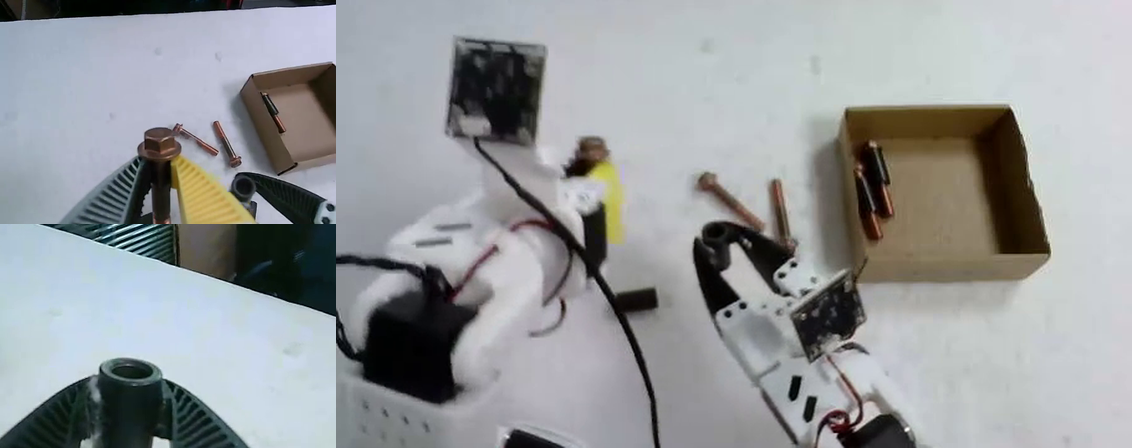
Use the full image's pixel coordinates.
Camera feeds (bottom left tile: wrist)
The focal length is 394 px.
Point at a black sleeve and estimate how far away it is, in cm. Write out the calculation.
Location: (125, 420)
Edge pixels: (92, 415), (155, 431)
Size in pixels = sqrt((155 - 92)^2 + (431 - 415)^2) = 65 px
True size ≈ 2.0 cm
Distance from the camera = focal length * true size / size in pixels = 394 * 2.0 / 65 = 12.1 cm
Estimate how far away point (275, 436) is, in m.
0.296
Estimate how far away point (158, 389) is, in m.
0.120
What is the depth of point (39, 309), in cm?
45.2
